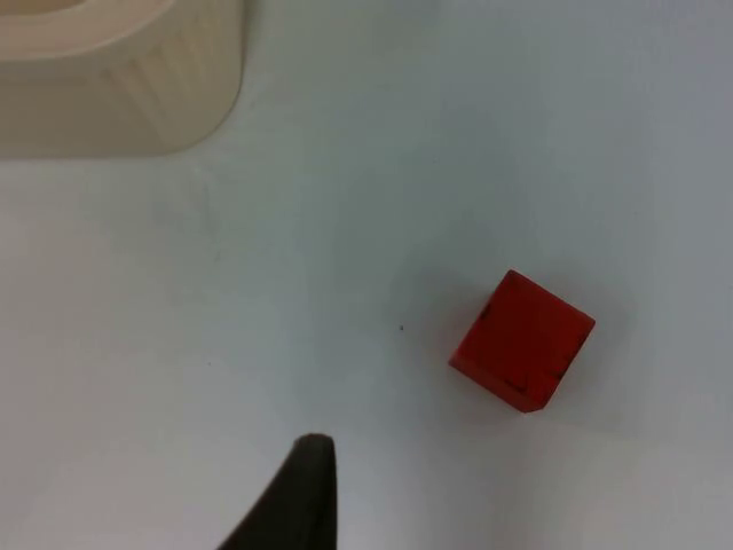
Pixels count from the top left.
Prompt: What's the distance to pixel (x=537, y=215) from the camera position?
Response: 40.8 centimeters.

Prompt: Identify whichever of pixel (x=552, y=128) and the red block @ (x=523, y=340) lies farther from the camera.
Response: Pixel (x=552, y=128).

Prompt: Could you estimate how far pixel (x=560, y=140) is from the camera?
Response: 41.8 centimeters.

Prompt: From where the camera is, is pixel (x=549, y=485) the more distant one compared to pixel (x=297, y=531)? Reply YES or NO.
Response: YES.

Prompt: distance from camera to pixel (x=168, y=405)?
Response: 39.0 centimeters.

